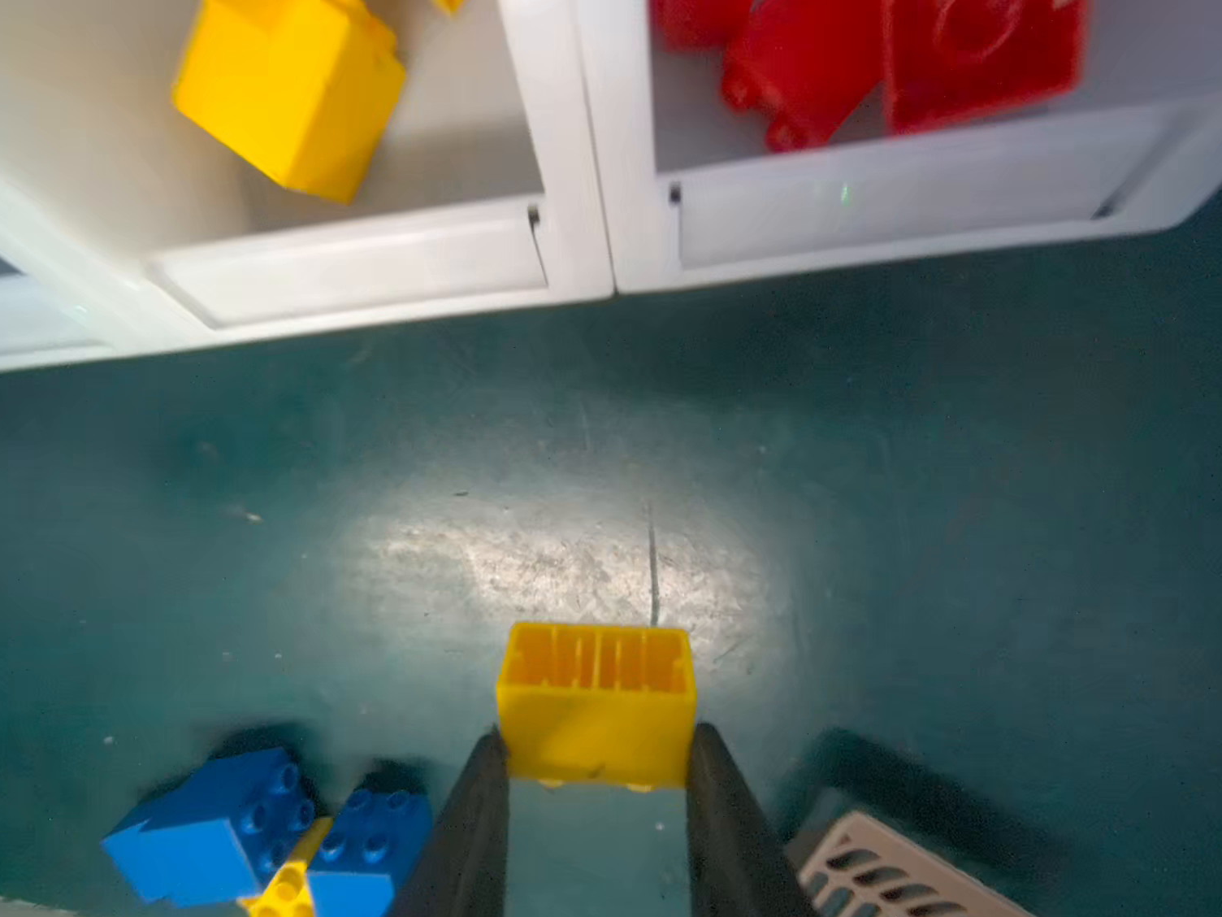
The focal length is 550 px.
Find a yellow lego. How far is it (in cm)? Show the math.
Location: (593, 691)
Opposite edges: (497, 701), (694, 710)
Apparent size = √((694 − 497)² + (710 − 701)²) = 197 px
Physical size ≈ 3.1 cm
Depth = focal length × physical size / apparent size = 550 × 3.1 / 197 = 8.7 cm
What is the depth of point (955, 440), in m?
0.16
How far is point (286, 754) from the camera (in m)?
0.22
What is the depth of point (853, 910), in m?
0.20
